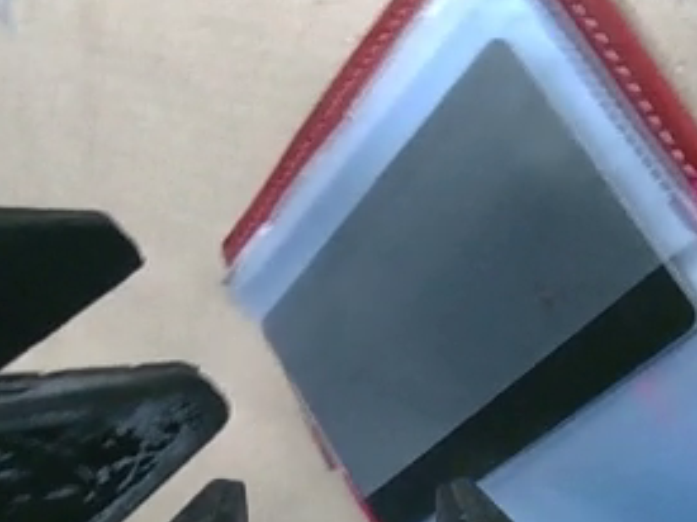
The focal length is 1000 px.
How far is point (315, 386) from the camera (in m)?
0.205
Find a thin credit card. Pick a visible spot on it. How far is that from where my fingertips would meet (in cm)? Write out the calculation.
Where the fingertips would meet: at (341, 502), depth ≈ 15.0 cm
Thin credit card: at (487, 292), depth ≈ 16.6 cm
Forward = object depth - fingertip depth = 16.6 - 15.0 = 1.6 cm
Right of the fingertips ≈ 2.4 cm
Down from the fingertips ≈ -3.3 cm
Total distance = sqrt(forward^2 + right^2 + down^2) = sqrt(1.6^2 + 2.4^2 + (-3.3)^2) = 4.4 cm
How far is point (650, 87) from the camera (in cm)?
14.3
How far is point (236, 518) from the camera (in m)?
0.138
